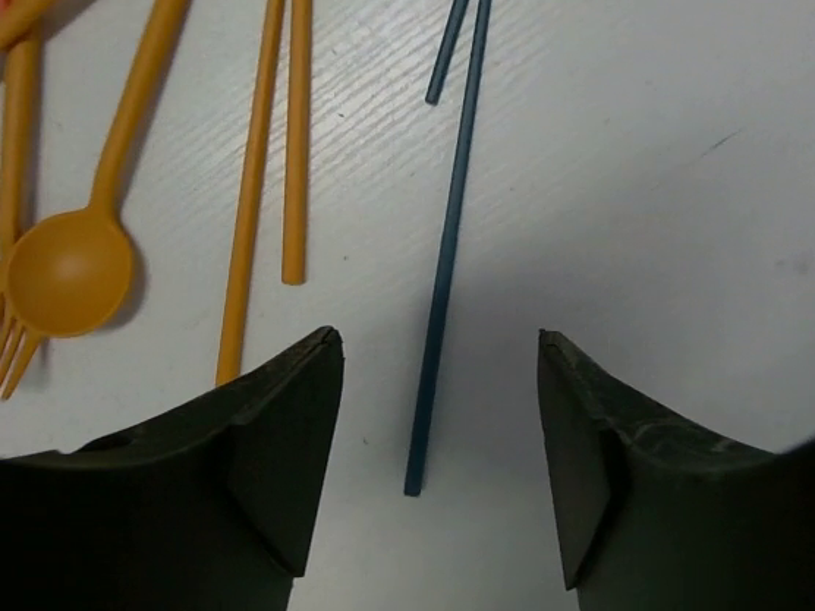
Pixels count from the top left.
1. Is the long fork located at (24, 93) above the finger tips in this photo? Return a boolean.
True.
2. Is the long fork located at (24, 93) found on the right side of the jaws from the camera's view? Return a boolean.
false
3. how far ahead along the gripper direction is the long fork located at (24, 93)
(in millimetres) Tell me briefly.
It's 88 millimeters.
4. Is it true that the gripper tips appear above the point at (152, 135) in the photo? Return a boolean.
False.
